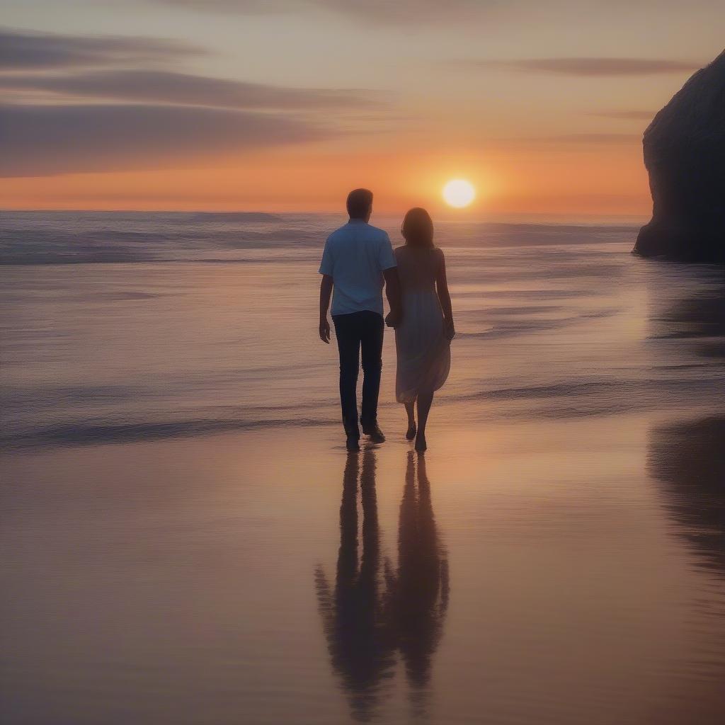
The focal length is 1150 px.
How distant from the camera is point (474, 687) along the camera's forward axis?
3.82 meters

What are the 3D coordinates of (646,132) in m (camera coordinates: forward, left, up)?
(46.50, -11.43, 9.29)

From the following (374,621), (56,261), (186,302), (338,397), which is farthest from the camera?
(56,261)

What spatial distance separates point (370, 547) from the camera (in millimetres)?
5559

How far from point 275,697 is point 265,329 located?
1346 cm

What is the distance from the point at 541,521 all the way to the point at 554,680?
2.14 m

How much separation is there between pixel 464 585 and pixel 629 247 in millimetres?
51947

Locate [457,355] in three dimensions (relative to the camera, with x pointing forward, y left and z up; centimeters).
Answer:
(1376, -113, 8)

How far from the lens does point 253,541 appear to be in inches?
220

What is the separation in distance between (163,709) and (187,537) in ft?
6.80

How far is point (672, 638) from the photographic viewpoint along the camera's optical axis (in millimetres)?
4234

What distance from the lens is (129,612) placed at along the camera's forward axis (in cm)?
454

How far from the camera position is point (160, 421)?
9.06 m

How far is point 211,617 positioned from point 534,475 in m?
3.07

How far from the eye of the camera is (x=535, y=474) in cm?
708

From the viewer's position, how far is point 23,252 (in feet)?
149

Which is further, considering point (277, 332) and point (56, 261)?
point (56, 261)

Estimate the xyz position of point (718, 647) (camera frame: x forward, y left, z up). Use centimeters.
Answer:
(416, -128, -103)

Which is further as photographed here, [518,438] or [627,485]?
[518,438]

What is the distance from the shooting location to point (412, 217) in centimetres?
830

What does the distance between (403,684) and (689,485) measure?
11.5 feet

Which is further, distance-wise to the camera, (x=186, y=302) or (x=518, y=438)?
(x=186, y=302)

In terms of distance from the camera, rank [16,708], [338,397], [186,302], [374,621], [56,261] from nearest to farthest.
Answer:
[16,708], [374,621], [338,397], [186,302], [56,261]
